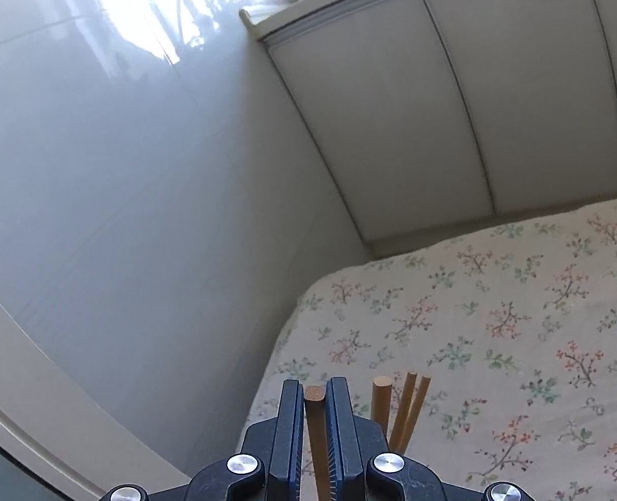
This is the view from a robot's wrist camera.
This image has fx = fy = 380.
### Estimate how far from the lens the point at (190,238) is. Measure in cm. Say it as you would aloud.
Fifty-four centimetres.

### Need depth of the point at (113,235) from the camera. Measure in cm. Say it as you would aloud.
Forty-three centimetres.

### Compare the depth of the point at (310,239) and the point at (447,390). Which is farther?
The point at (310,239).

